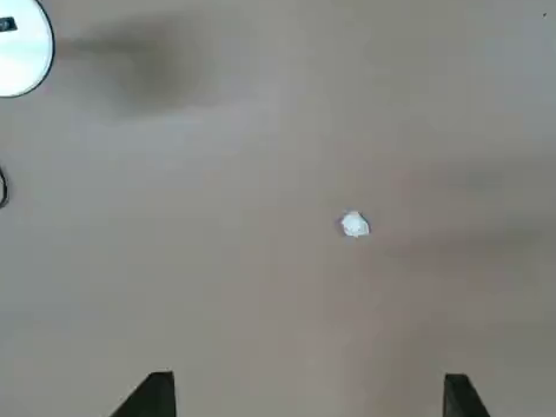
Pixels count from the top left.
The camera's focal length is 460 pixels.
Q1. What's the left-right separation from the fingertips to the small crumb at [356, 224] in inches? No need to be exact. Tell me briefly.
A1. Just about 1 inch to the right.

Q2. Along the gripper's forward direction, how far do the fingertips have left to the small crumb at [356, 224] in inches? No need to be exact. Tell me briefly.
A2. I'd say 18 inches.

